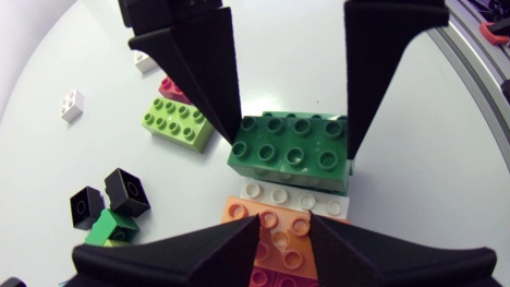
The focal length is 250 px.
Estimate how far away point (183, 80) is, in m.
0.103
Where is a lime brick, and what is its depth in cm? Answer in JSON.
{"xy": [174, 120], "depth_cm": 18.6}
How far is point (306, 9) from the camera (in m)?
0.257
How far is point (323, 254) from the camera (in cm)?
9.2
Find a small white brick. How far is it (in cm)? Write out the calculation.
Position in the image: (280, 195)
Opposite edges: (242, 188), (348, 209)
Size in the image = sqrt((348 - 242)**2 + (209 - 188)**2) = 108 px
Physical size ~ 6.2 cm
Depth = focal length * physical size / size in the image = 250 * 6.2 / 108 = 14.4 cm
